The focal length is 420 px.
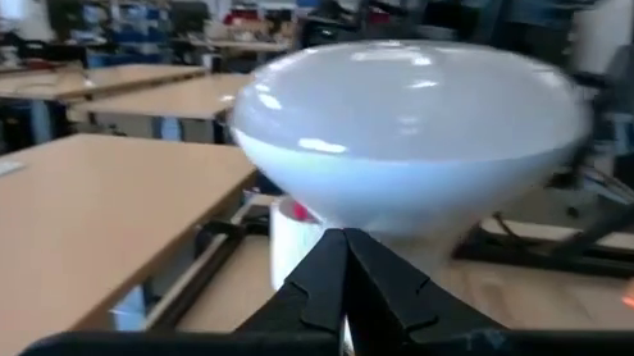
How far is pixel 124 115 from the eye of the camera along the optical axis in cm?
200.5

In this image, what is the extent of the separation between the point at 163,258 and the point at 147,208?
198 mm

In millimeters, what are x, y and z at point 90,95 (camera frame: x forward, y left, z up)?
(2214, 1233, 449)

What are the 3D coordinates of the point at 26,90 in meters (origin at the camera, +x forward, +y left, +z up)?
(2.163, 1.554, 0.469)

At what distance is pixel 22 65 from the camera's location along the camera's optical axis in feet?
9.77

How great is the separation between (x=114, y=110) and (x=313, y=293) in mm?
2220

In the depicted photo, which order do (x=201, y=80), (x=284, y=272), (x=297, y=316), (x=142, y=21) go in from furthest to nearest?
(x=142, y=21) → (x=201, y=80) → (x=284, y=272) → (x=297, y=316)

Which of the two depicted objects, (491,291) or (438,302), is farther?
(491,291)

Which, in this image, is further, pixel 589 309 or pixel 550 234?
pixel 550 234

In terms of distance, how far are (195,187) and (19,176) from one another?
0.46 meters

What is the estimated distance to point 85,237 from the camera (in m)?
0.73

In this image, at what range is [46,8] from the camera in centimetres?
400.0

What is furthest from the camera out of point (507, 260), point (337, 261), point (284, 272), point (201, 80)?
point (201, 80)

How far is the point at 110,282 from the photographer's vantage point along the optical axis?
0.60 m

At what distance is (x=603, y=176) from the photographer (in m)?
3.12

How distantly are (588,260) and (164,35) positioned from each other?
5.08 metres

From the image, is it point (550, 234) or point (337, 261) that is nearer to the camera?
point (337, 261)

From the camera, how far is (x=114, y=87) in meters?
2.38

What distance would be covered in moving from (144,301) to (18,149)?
2870 millimetres

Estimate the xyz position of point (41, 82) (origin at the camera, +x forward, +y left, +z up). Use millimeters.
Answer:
(2388, 1624, 562)

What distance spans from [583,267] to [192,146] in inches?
41.67

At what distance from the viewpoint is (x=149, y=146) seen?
1299 millimetres

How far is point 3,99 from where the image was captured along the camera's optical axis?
205.5cm
